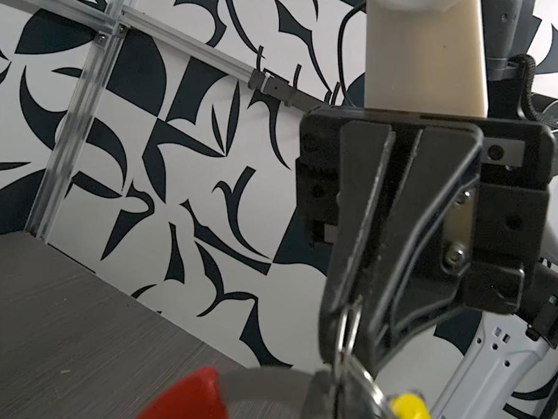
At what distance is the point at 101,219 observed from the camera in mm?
913

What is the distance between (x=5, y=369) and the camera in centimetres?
59.1

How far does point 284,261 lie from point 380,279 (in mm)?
707

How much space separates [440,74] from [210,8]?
74.5cm

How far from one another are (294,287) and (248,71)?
38.7 centimetres

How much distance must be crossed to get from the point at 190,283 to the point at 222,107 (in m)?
0.33

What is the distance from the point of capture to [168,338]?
2.502ft

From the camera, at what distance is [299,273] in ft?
2.63

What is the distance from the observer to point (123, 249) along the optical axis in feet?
2.97

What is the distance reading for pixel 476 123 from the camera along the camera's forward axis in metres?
0.15

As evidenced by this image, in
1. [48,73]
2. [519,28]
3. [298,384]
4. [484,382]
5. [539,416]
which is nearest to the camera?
[298,384]

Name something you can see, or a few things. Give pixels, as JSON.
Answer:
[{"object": "keyring", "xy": [265, 380]}]

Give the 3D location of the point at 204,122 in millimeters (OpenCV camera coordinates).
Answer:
(-140, -164, 821)

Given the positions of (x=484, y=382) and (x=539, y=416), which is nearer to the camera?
(x=484, y=382)

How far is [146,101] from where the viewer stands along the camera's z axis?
33.56 inches

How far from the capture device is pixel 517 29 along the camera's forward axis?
0.19 meters

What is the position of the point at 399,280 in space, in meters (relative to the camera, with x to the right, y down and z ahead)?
(0.032, 0.016, 0.105)

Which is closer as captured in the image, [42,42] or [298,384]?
[298,384]
